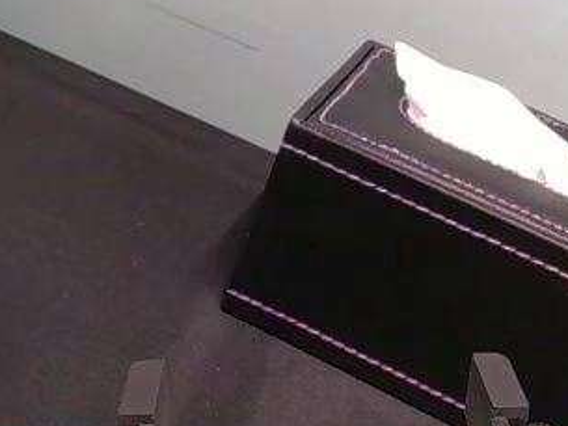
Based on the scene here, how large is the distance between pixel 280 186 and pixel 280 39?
0.43m

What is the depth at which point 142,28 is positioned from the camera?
2.383ft

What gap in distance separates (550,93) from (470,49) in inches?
3.05

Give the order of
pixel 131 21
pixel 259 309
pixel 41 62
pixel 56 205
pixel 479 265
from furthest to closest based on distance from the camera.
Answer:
pixel 131 21
pixel 41 62
pixel 56 205
pixel 259 309
pixel 479 265

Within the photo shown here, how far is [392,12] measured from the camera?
2.089 ft

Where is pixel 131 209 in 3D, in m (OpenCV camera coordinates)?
(-0.074, -0.002, 0.353)

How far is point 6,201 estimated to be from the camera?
32.7 centimetres

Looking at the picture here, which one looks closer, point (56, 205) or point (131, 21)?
point (56, 205)

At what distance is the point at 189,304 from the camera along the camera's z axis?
0.31 meters

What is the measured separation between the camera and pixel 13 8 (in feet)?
2.52

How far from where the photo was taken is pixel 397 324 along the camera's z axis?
28.8 centimetres

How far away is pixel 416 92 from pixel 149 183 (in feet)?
0.49

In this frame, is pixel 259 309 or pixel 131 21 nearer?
pixel 259 309

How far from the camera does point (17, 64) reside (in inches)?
16.94

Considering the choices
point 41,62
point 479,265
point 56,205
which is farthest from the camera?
point 41,62

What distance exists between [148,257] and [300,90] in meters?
0.40

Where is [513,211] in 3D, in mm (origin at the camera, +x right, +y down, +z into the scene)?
(81, -1, 260)

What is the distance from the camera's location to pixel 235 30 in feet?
2.27

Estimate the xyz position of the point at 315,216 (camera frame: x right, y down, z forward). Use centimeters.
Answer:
(1.2, 0.1, 27.8)

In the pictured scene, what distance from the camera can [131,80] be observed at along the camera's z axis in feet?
2.49

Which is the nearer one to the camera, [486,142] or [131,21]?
[486,142]

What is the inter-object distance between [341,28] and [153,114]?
0.920ft

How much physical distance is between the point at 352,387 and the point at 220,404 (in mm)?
59
